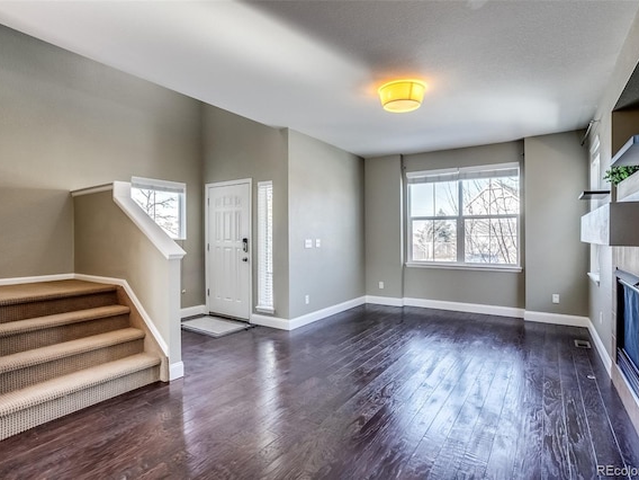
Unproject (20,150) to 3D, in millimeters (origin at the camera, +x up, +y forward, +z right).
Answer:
(955, 3869, -3189)

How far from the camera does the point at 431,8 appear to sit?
225 cm

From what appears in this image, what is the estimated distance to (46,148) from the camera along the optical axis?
160 inches

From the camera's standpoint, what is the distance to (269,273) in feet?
16.7

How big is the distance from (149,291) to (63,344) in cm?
75

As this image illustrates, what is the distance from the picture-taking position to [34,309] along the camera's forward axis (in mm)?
3034

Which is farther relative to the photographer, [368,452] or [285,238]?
[285,238]

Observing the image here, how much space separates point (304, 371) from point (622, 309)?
2627 millimetres

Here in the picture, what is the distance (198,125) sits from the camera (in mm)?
5776

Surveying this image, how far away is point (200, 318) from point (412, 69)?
14.2 feet

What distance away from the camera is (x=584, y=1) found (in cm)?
222

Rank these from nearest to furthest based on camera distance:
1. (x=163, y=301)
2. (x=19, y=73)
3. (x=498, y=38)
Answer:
(x=498, y=38) → (x=163, y=301) → (x=19, y=73)

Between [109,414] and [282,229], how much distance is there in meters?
2.87

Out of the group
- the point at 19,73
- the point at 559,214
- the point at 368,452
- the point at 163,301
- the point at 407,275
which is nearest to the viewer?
the point at 368,452

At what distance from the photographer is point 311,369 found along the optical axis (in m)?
3.46

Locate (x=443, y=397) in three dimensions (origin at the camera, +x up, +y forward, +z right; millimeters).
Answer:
(-1201, 2868, 949)

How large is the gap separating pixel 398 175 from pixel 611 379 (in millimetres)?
4028

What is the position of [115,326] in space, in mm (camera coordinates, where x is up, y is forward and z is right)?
(-790, 3359, -1880)

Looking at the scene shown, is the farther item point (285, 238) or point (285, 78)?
point (285, 238)

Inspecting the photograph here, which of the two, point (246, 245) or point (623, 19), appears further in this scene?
point (246, 245)

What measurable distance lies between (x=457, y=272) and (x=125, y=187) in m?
4.83

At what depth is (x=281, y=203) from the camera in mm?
4894

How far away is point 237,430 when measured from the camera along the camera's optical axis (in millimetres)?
2350
